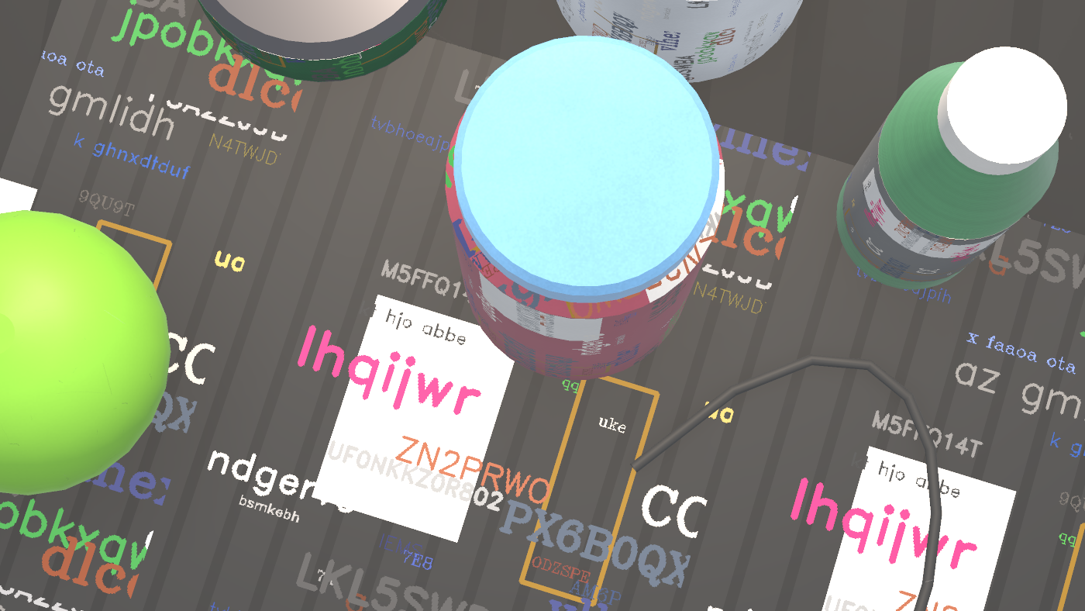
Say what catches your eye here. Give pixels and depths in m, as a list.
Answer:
- jar [583,204]: 0.520 m

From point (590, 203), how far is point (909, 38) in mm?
205

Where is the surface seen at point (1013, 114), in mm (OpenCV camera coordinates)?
(117, -48, 535)

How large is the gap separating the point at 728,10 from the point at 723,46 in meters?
0.039

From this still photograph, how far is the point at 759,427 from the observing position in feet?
2.183

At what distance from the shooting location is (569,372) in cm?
64.4

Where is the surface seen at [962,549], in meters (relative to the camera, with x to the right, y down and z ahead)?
(0.129, 0.075, 0.660)

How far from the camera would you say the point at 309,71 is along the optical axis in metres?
0.666

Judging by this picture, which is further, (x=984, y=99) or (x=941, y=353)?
(x=941, y=353)

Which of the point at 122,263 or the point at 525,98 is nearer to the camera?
the point at 525,98

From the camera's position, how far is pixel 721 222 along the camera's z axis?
2.216 ft

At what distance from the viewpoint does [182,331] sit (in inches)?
26.37

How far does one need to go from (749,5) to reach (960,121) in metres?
0.092

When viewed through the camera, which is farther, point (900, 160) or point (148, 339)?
point (148, 339)

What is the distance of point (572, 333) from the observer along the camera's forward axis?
1.848 ft

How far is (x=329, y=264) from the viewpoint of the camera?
2.209 feet

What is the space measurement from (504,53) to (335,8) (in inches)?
2.44

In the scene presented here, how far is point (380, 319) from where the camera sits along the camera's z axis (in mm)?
671
